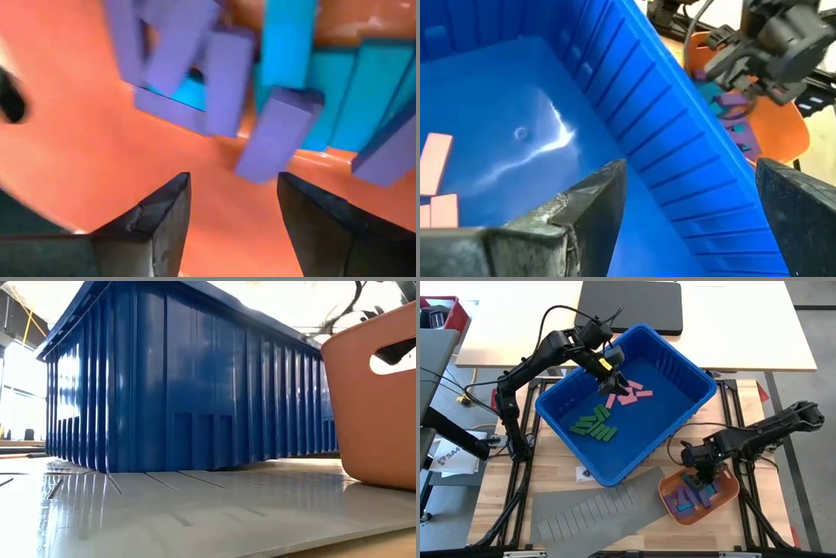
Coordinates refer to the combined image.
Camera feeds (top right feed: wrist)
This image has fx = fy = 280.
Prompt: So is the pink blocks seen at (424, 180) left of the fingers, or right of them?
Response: left

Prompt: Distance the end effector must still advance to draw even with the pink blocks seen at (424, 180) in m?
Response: 0.184 m

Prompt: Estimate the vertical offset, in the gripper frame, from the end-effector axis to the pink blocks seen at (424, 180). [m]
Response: down 0.119 m

